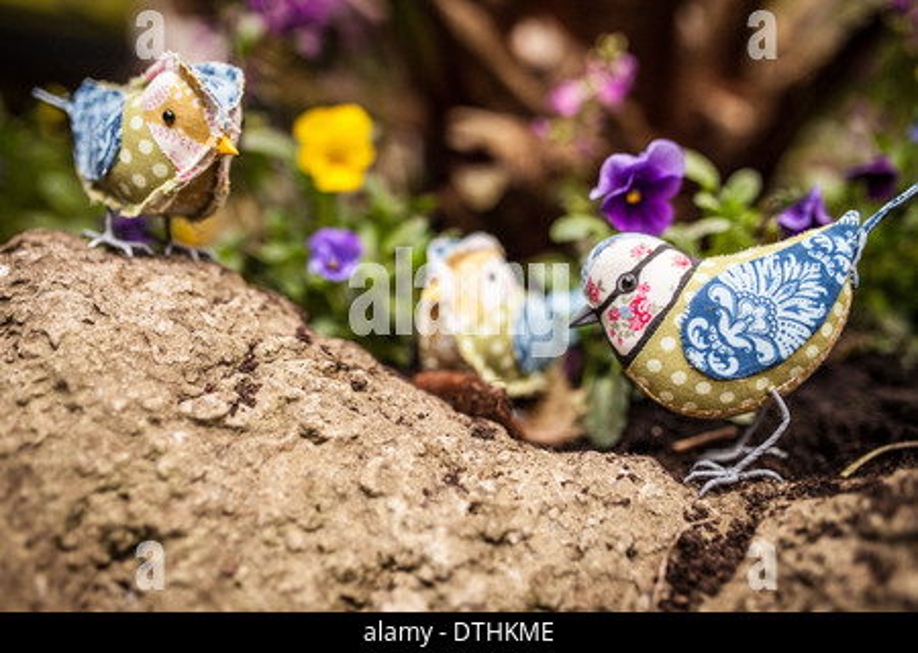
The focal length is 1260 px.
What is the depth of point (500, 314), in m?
0.581
